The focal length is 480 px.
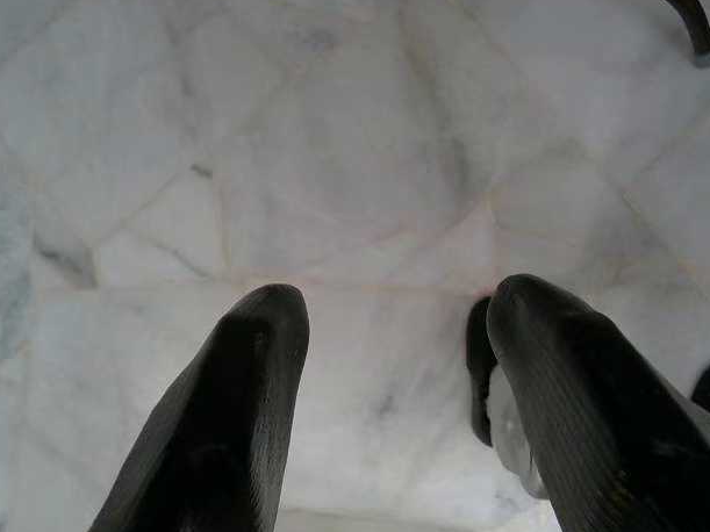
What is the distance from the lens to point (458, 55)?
0.675 m

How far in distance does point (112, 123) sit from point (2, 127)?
0.205m

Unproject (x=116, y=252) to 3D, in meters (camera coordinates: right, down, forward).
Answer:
(-0.356, -0.019, 0.711)

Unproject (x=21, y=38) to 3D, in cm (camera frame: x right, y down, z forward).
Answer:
(-58.5, -39.9, 83.7)

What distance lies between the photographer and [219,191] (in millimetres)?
700

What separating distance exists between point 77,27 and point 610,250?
3.063ft

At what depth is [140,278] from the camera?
70.5 cm

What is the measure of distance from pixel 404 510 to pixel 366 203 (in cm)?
43.5

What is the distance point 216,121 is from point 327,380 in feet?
1.366

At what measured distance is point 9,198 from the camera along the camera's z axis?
74.3 cm

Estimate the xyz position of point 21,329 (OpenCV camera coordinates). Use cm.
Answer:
(-50.5, 9.6, 72.0)

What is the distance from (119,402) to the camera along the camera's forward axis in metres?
0.701

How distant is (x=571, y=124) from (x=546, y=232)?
6.21 inches

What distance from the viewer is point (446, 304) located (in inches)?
25.90

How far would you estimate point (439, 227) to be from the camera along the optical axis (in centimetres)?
66.4

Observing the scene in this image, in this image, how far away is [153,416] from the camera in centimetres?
8.0

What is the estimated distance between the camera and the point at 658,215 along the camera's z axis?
2.094 ft

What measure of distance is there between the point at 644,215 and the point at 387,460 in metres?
0.495
